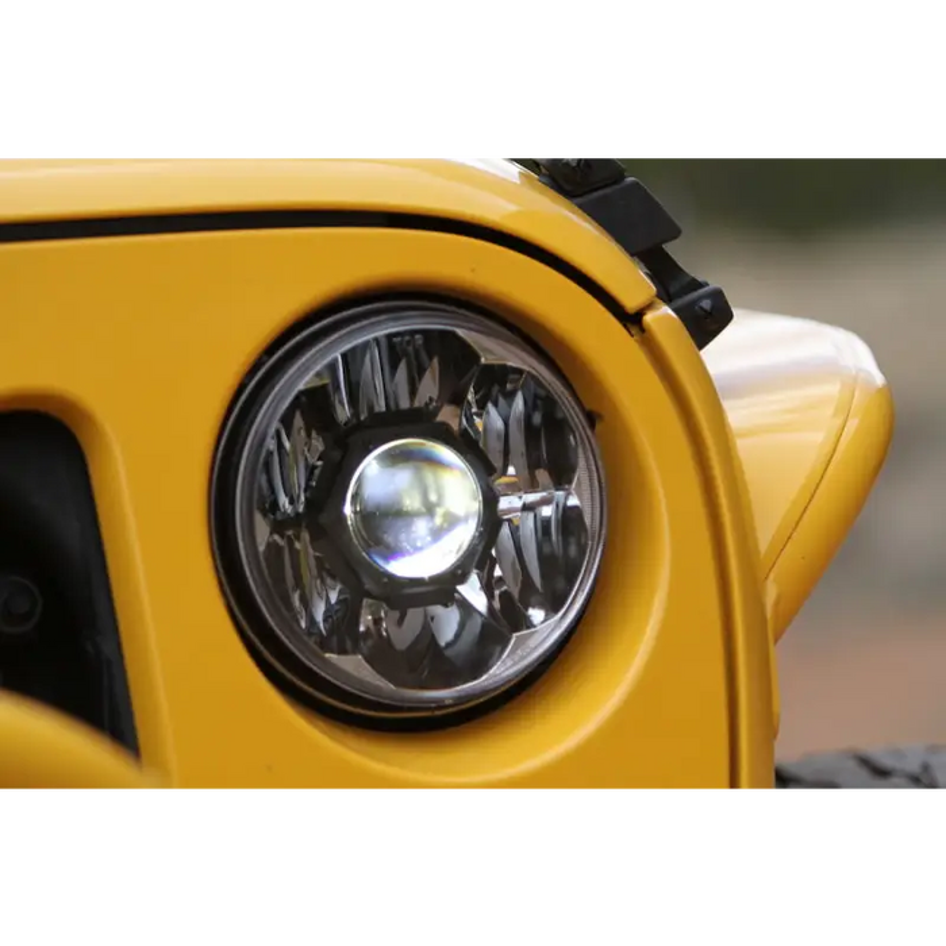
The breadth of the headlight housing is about 18.3 cm.
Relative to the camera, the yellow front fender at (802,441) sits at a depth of 102.6 cm.
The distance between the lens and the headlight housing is 83.6 cm.
